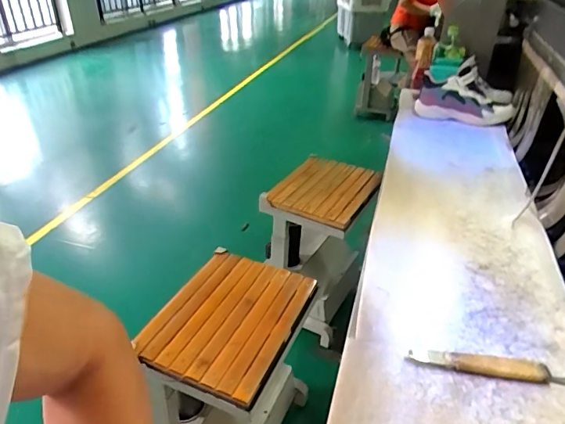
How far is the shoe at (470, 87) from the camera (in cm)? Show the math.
Edge pixels: (413, 108), (515, 108)
Actual span parallel to the image plane ≈ 29.3 cm
Apparent span = 515 − 413 = 102 px
Focal length ≈ 440 px
Distance from the camera = focal length × actual span ÷ apparent span = 440 × 29.3 ÷ 102 = 126.4 cm
